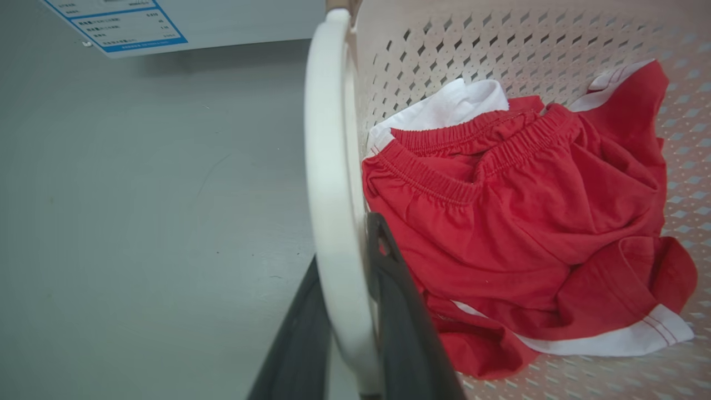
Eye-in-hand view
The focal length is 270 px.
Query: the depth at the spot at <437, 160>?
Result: approx. 184 millimetres
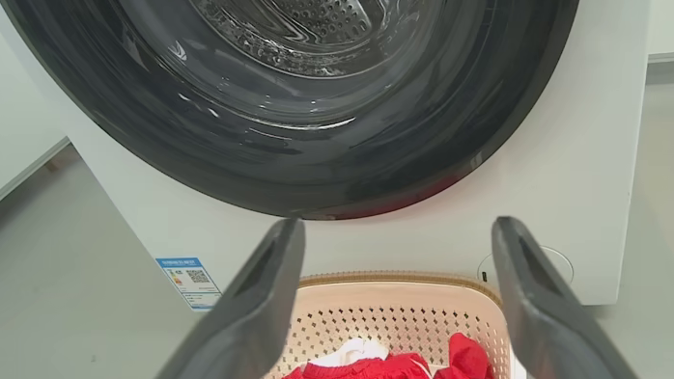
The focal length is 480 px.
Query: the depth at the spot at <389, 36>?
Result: approx. 446 millimetres
